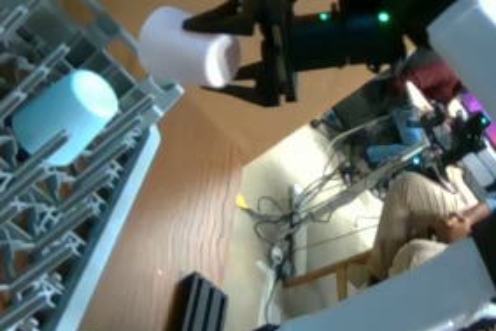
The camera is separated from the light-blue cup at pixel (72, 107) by 54.6 cm.
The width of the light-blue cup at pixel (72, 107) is 6.3 cm.
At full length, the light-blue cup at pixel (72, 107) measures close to 10.4 cm.
